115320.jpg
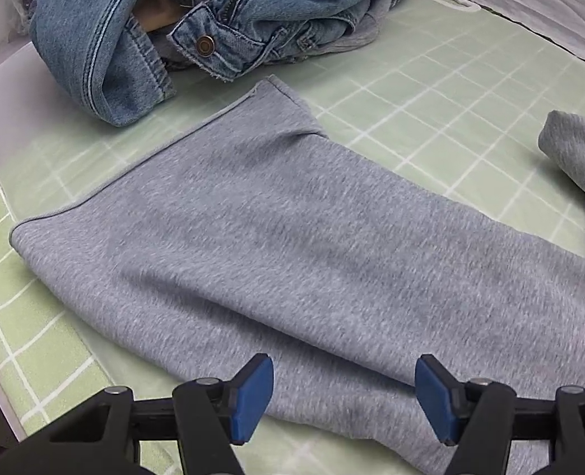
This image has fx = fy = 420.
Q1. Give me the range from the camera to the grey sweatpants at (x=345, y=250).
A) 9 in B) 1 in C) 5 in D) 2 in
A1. A

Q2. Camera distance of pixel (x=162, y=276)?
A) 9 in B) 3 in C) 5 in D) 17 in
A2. A

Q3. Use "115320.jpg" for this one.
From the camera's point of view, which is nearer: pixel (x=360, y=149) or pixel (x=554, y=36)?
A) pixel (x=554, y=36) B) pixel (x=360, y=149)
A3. B

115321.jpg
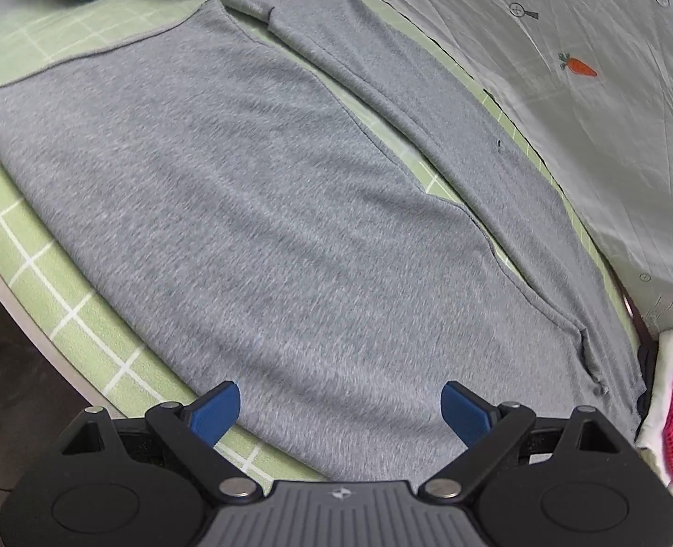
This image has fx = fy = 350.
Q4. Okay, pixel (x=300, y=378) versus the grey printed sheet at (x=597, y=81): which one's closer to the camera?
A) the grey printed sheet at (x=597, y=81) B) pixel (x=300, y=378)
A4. B

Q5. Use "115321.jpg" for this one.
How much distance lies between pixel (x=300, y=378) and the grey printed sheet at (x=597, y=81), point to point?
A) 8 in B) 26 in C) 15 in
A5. B

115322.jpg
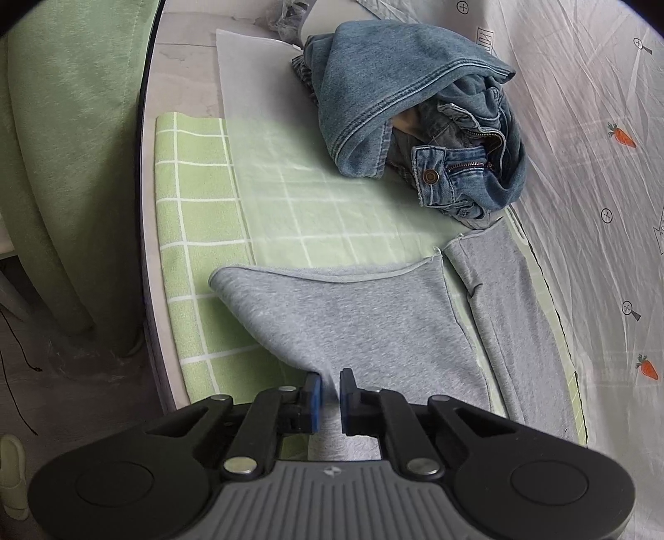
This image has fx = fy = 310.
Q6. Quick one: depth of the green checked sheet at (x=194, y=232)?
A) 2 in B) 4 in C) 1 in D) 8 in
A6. D

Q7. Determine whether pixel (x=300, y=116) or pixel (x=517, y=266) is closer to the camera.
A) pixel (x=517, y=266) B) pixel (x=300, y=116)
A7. B

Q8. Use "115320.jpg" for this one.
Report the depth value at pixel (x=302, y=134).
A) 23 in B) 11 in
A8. B

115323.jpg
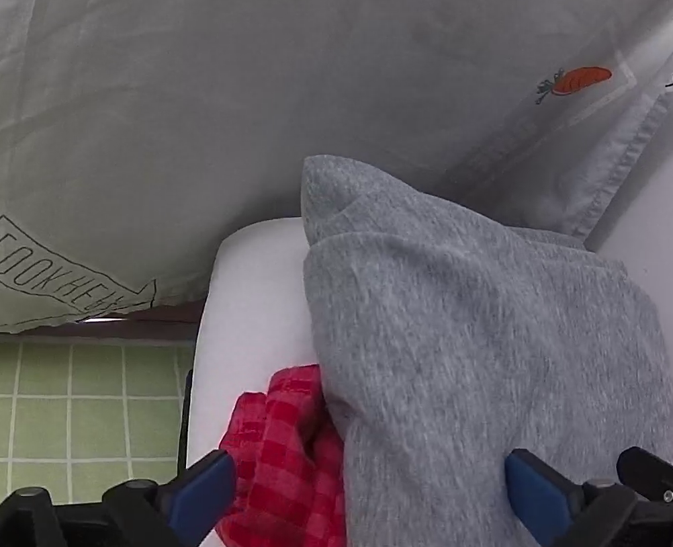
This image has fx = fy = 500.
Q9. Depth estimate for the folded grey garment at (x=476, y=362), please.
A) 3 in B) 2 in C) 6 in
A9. C

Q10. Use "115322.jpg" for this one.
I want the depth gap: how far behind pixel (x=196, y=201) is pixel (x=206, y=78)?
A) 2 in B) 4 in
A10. A

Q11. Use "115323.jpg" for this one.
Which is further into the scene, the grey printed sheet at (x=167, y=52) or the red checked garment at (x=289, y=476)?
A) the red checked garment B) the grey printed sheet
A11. B

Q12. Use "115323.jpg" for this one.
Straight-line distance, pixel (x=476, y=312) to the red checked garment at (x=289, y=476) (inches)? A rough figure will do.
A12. 3 in

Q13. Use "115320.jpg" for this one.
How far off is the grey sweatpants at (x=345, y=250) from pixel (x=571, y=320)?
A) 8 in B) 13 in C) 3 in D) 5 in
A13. D

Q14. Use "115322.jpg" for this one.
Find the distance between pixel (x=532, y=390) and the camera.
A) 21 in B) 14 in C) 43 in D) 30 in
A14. B

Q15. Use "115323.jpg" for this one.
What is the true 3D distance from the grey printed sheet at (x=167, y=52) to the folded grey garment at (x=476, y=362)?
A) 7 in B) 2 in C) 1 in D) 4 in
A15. A

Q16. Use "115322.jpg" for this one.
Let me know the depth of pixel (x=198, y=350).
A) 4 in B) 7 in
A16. B

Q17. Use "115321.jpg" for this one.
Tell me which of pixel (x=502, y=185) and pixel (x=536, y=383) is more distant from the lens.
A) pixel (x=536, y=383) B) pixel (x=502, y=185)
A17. B

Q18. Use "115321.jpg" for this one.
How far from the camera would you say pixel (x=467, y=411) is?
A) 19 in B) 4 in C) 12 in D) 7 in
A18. B

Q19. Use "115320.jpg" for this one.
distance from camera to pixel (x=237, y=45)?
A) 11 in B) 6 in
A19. A

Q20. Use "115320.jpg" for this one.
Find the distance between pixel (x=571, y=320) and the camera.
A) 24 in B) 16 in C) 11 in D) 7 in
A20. D

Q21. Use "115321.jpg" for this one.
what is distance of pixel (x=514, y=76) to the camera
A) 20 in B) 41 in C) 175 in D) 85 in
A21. A

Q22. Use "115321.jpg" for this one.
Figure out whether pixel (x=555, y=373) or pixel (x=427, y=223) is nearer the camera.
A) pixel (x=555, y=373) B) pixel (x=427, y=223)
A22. B

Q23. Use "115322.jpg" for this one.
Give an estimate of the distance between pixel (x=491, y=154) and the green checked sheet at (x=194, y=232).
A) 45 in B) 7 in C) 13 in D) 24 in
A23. C

